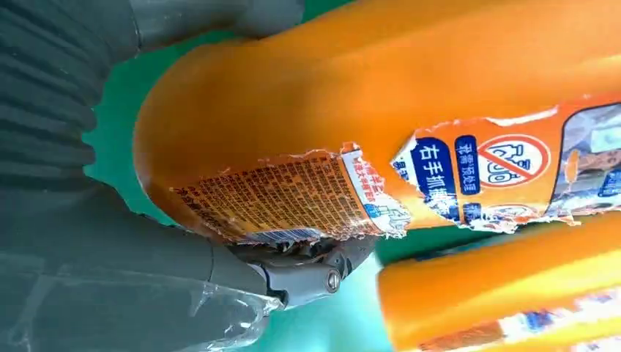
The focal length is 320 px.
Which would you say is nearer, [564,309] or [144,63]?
[144,63]

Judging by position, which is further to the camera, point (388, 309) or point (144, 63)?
point (388, 309)

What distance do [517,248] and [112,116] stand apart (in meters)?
0.274

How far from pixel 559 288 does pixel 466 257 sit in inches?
2.25

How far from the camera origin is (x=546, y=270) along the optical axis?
0.688 ft

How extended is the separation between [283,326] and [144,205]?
241mm

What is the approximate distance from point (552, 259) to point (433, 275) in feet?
0.255

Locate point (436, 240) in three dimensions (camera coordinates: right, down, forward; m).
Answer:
(0.102, 0.050, 0.254)

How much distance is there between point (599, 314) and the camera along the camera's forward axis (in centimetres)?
20.6

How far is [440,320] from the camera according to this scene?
228mm

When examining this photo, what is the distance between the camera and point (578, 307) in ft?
0.671

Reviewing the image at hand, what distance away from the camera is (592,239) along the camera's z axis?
20.6cm

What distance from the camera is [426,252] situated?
0.859ft

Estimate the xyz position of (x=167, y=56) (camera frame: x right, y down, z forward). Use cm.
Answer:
(-6.7, -5.7, 14.7)

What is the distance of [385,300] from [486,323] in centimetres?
7.0

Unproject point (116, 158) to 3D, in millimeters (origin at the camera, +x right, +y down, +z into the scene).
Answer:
(-117, -12, 190)

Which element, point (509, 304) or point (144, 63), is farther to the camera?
point (509, 304)

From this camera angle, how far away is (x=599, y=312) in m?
0.204

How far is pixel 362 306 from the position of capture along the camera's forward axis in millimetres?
340

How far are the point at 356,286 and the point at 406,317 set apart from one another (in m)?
0.076

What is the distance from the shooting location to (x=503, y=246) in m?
0.232
